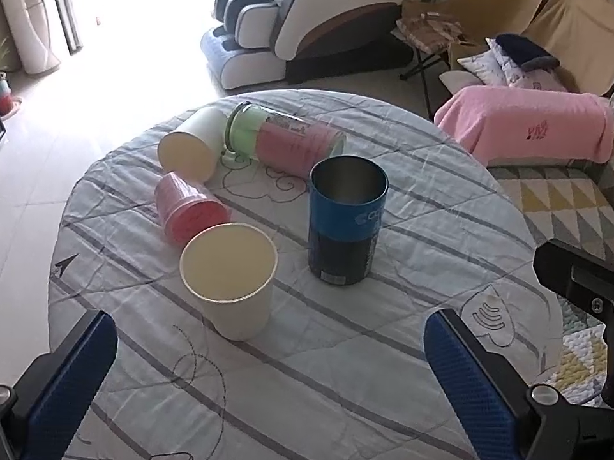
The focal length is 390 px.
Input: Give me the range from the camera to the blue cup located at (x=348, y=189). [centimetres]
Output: 34.4cm.
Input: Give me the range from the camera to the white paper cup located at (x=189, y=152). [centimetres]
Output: 43.4cm.
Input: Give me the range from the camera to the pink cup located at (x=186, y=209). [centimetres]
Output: 36.3cm.
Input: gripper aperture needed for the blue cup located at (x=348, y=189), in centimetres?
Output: 5.9cm.
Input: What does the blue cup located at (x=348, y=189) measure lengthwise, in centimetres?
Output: 11.8cm.
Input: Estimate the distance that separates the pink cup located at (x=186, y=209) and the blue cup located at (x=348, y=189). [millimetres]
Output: 151mm.
